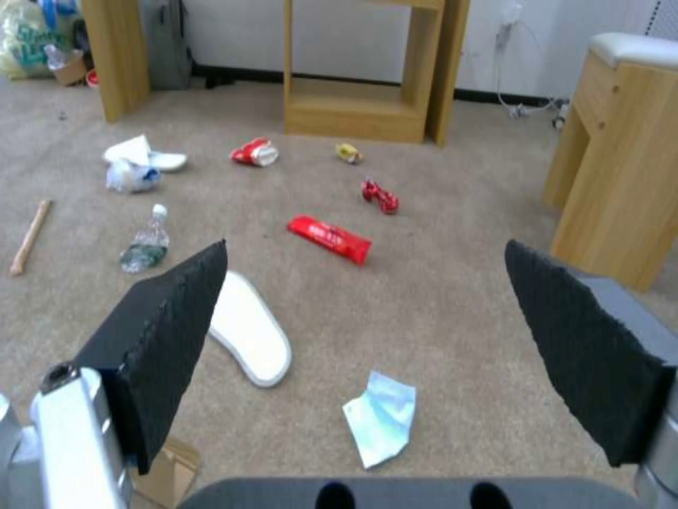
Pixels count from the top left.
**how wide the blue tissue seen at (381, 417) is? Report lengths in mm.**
106mm

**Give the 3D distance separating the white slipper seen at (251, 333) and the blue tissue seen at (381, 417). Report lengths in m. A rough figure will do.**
0.26m

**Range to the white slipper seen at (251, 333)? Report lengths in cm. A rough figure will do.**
62cm

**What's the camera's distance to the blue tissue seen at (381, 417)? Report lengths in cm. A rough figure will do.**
53cm

